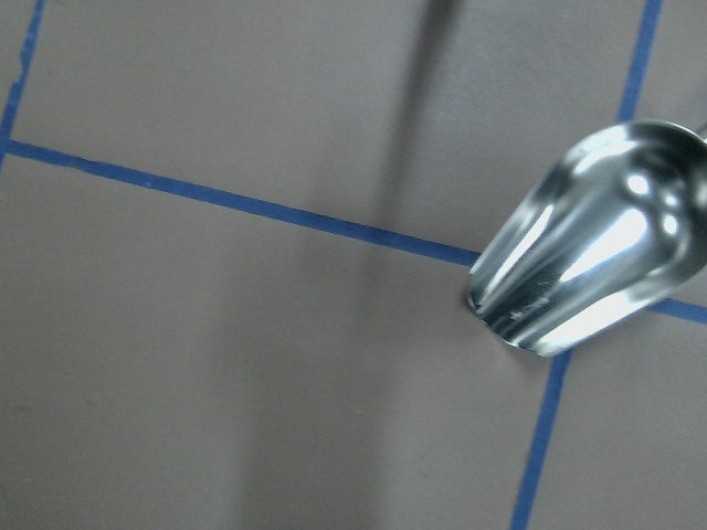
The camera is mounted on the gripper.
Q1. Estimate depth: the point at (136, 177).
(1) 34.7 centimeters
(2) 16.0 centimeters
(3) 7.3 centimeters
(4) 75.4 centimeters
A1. 1

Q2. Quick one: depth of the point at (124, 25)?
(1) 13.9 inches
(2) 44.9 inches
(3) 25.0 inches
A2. 1

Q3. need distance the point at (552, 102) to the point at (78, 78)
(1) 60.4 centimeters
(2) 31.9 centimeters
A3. 2

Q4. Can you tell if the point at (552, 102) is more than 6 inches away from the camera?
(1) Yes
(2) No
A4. 1

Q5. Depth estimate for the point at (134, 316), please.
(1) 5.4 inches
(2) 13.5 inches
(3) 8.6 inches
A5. 2

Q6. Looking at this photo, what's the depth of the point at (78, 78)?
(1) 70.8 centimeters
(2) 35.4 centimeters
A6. 2

